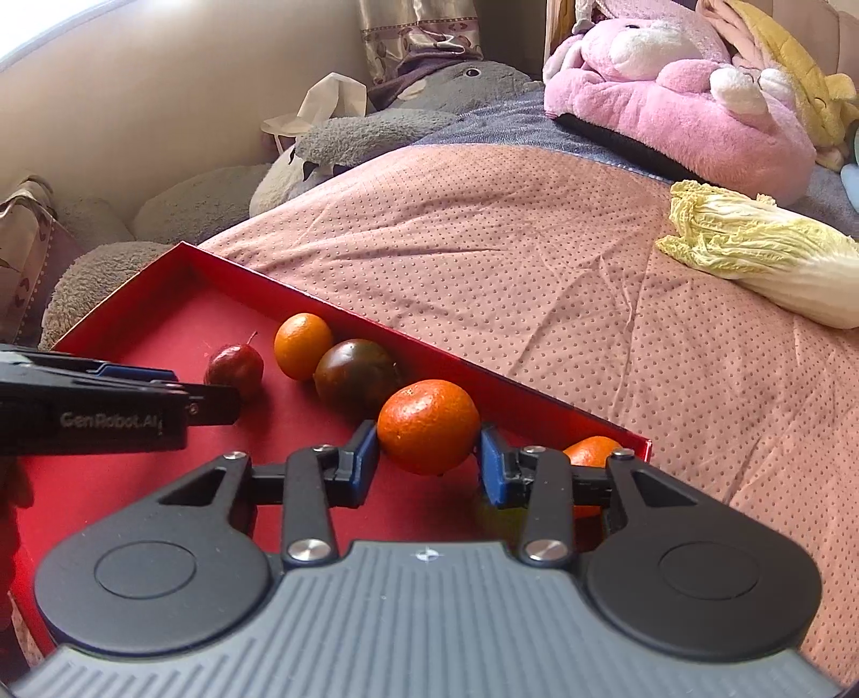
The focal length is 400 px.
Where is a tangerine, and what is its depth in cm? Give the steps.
Pixel: (428, 425)
Edges: (412, 473), (443, 380)
Span in pixels = √((443 − 412)² + (473 − 380)²) = 98 px
Actual span ≈ 3.4 cm
Distance = focal length × actual span ÷ span in pixels = 400 × 3.4 ÷ 98 = 13.9 cm
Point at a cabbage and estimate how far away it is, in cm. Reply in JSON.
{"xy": [767, 252], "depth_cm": 21.4}
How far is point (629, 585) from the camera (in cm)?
4.4
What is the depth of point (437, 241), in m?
0.288
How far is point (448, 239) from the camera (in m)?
0.289
